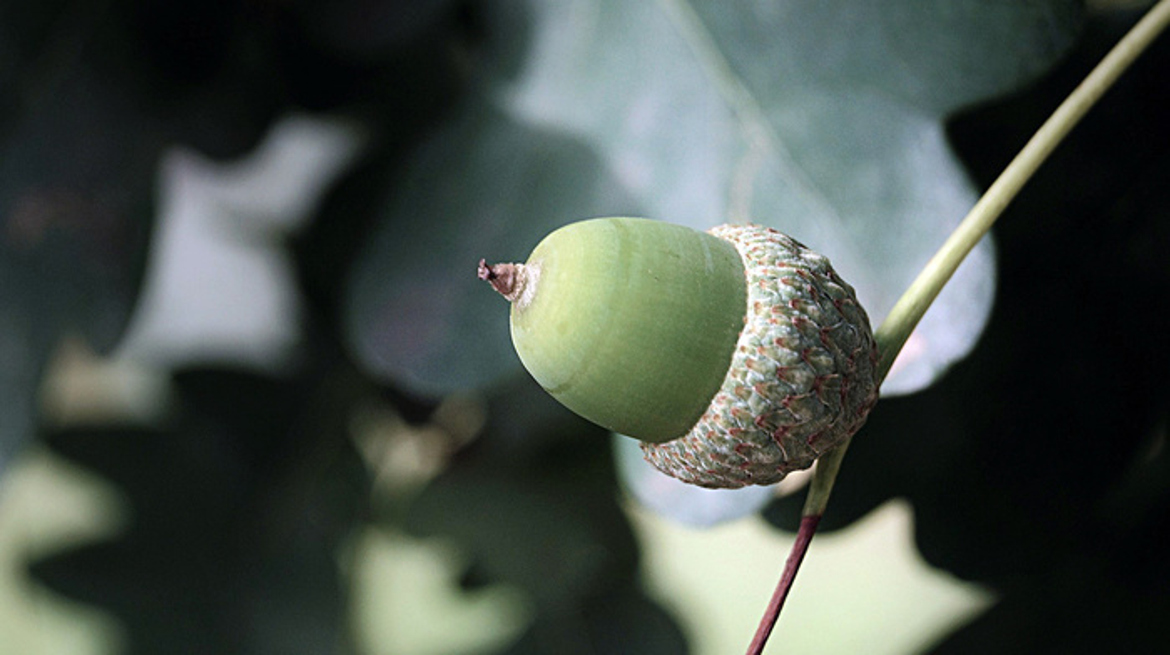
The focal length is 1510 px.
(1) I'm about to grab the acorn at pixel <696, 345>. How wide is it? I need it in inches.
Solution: 0.6
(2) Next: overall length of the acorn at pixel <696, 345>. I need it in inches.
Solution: 1.0
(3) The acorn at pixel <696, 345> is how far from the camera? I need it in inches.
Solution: 3.5
